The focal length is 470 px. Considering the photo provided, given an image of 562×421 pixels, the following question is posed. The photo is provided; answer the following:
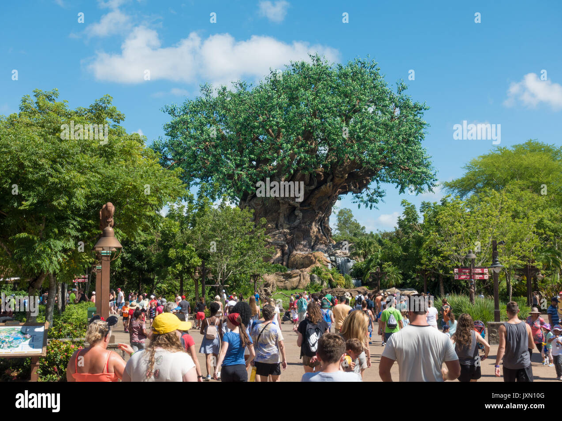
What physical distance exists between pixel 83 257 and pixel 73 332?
8.17 meters

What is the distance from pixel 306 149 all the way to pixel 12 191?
95.5ft

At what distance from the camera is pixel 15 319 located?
18.6 metres

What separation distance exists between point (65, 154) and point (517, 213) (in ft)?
95.5

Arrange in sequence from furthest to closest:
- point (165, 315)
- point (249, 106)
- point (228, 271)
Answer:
point (249, 106) → point (228, 271) → point (165, 315)

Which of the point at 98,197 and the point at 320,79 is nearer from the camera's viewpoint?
the point at 98,197

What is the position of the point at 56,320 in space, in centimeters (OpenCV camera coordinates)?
(-635, 311, 1339)

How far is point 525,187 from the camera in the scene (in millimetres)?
43083

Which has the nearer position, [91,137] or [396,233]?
[91,137]

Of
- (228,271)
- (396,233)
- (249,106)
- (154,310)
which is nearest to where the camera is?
(154,310)

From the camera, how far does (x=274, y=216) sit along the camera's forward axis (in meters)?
48.7

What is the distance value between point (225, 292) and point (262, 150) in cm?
1417

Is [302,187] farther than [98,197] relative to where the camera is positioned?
Yes

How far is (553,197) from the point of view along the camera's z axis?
40304 mm

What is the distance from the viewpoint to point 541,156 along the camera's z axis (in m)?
47.4

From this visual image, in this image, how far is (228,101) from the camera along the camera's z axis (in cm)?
4199

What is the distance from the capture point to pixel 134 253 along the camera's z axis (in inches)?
1416

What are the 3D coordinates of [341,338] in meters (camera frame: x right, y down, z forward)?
(0.52, 1.10, 4.08)

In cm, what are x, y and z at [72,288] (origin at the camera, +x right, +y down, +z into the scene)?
(-1599, 601, 3634)

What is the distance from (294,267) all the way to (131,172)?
2889 centimetres

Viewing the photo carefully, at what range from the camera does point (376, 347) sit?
15367 millimetres

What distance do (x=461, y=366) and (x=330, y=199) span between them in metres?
42.2

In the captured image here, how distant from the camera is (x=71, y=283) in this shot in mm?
36026
